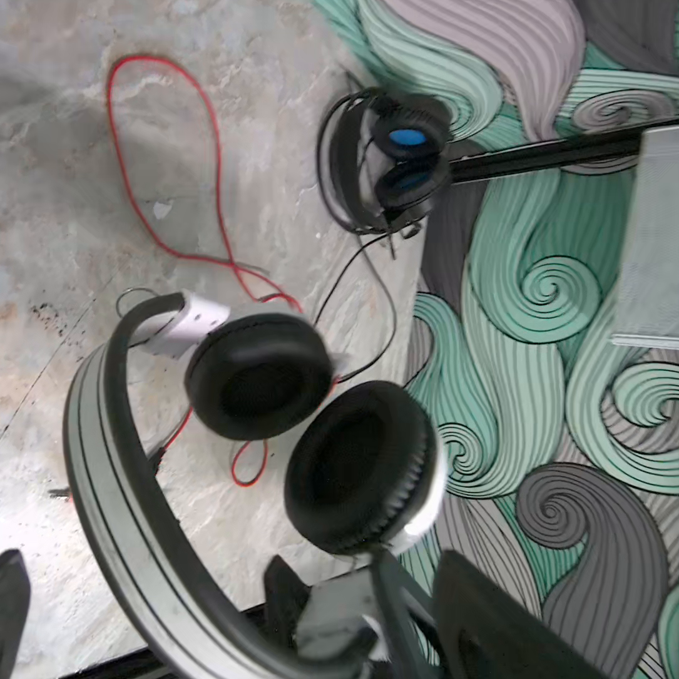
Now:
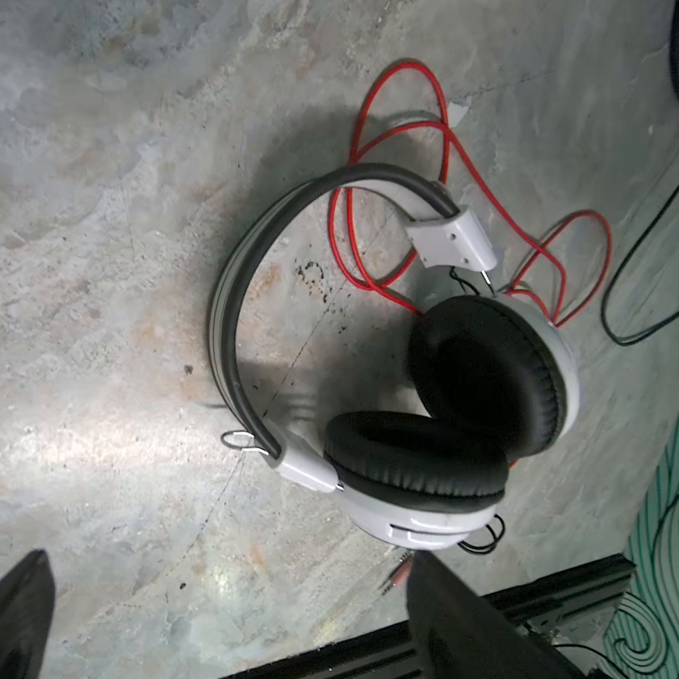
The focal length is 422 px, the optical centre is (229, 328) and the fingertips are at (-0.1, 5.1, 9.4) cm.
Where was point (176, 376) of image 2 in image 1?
out of view
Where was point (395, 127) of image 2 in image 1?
[112, 213]
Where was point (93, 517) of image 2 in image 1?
out of view
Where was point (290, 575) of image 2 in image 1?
[42, 589]
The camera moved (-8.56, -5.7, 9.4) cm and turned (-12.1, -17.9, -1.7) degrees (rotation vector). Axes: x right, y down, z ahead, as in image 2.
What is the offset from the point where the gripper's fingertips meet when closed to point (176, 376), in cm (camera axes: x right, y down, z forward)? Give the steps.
In image 1: out of view, so can't triangulate
Estimated depth ≈ 23.6 cm
Right of the camera ≈ -2.9 cm
Down from the camera ≈ 2.5 cm
Offset = (right, down, depth) - fingertips = (-2.9, 2.5, 23.6) - (-0.1, 5.1, 9.4) = (-2.8, -2.6, 14.2) cm
Between the fingers? no
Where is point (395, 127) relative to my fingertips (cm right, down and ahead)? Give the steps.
In image 1: (112, 213)
Lens distortion: small
With the camera's turn undone = (112, 213) rotated by (12.1, 17.9, 1.7) degrees = (248, 114)
Parallax in x = 248 - 395 = -147 px
Pixels from centre = 248 - 229 = 19 px
Depth = (focal length · move right - pixels from centre · move ahead) / parallax = (422 · (-8.56) - 19 · 9.4) / (-147) = (-3612.32 - 178.6) / (-147) = -3790.92 / (-147) = 25.8 cm
Right of the camera ≈ 10.2 cm
Down from the camera ≈ -11.5 cm
Offset = (right, down, depth) - fingertips = (10.2, -11.5, 25.8) - (-0.1, 5.1, 9.4) = (10.3, -16.6, 16.4) cm
Between the fingers? no
